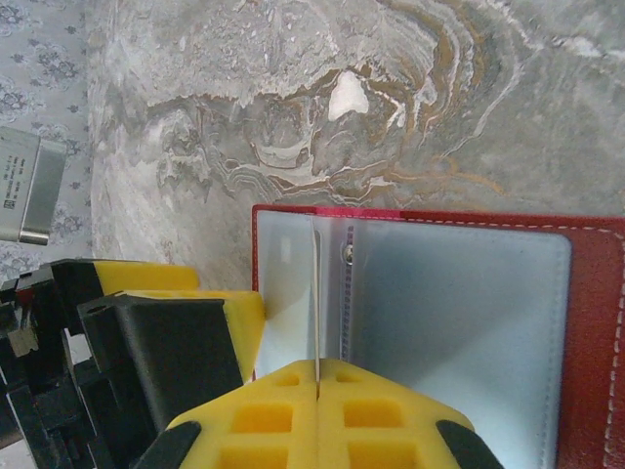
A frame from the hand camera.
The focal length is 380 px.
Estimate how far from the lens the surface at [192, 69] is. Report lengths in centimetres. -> 25.5 cm
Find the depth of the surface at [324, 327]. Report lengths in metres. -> 0.149 m
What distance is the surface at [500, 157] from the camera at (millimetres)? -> 103 mm
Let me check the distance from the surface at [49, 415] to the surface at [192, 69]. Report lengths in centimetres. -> 21.4 cm
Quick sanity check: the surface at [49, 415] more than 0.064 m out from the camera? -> Yes
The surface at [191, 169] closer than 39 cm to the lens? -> Yes
